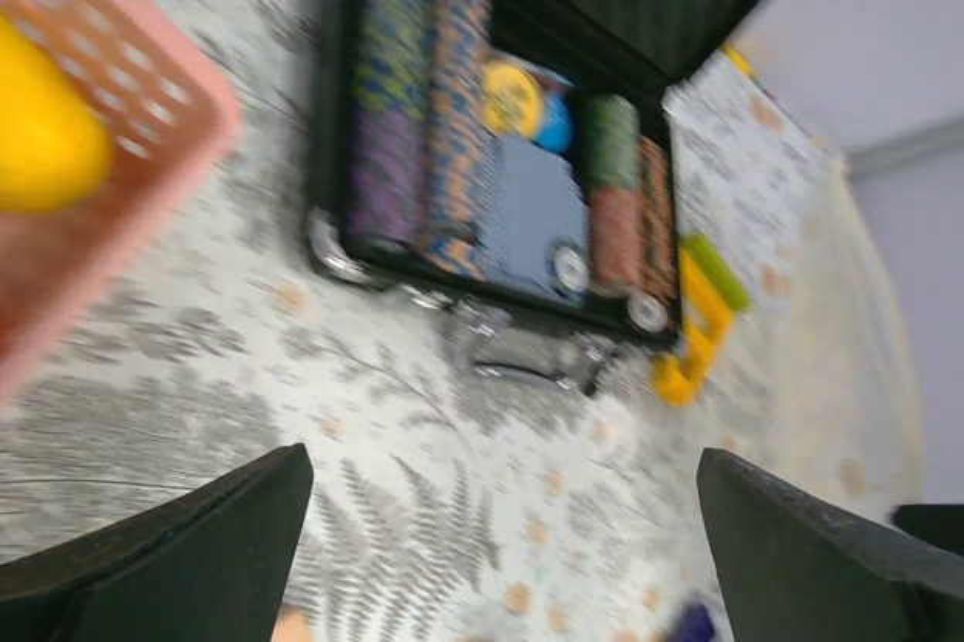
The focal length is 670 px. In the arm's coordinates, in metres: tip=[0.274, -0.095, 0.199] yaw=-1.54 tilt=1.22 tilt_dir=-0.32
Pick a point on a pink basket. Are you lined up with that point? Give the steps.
Pink basket: at (45, 258)
Spot straight below the gripper: (196, 485)
Error right in the image ~ -0.068 m
Error up in the image ~ 0.082 m
Image right, in the arm's axes = (cos(yaw), sin(yaw)) = (cos(-1.54), sin(-1.54)) = (0.031, -1.000)
Image up, in the arm's axes = (-sin(yaw), cos(yaw)) = (1.000, 0.031)
Move = error right * image right + error up * image up = -0.068 * (0.031, -1.000) + 0.082 * (1.000, 0.031) = (0.080, 0.071) m
New position = tip + move = (0.274, -0.095) + (0.080, 0.071) = (0.354, -0.024) m
Distance to move = sqrt(0.080**2 + 0.071**2) = 0.107 m
Lined up (within 0.02 m)? 0.107 >= 0.02, so no
